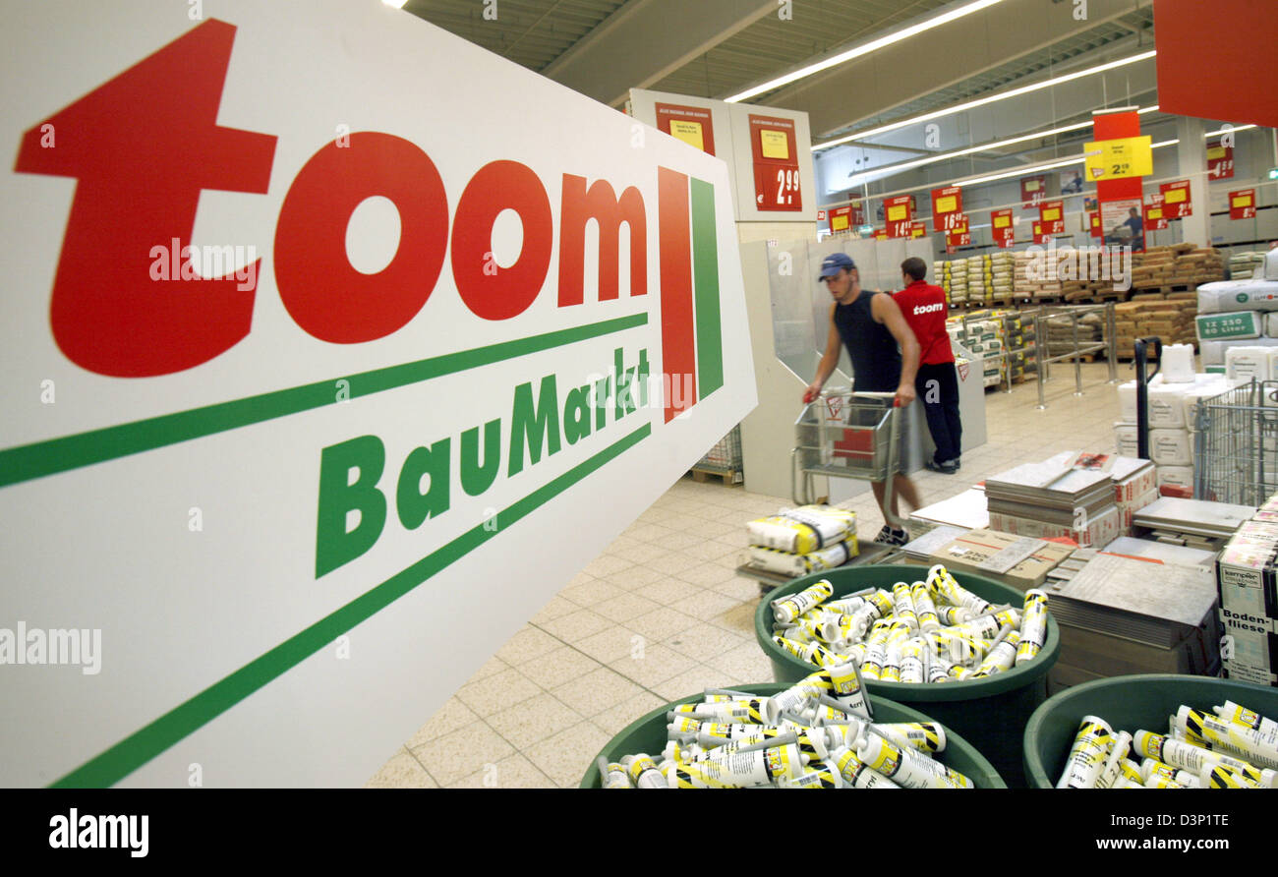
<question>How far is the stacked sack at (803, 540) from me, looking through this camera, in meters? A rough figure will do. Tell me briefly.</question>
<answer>The depth is 4.9 m.</answer>
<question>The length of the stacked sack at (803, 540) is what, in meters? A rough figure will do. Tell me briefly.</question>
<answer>Somewhere around 0.6 m.</answer>
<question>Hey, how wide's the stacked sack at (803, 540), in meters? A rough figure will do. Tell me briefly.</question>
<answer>The stacked sack at (803, 540): about 0.3 m.</answer>
